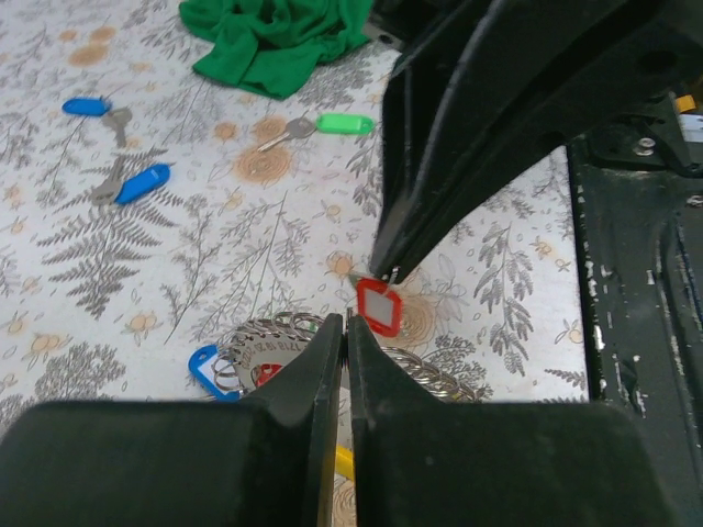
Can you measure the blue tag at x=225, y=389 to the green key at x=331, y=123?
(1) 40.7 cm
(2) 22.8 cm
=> (2) 22.8 cm
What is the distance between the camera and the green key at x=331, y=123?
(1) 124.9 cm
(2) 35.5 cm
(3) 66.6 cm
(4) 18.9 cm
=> (2) 35.5 cm
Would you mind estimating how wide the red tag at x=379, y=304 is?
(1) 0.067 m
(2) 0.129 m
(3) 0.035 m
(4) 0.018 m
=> (4) 0.018 m
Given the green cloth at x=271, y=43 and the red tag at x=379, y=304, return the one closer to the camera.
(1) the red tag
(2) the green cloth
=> (1) the red tag
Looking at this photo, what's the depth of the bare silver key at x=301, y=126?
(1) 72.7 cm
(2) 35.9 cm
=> (2) 35.9 cm
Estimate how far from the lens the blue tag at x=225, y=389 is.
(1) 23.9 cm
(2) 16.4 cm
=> (1) 23.9 cm
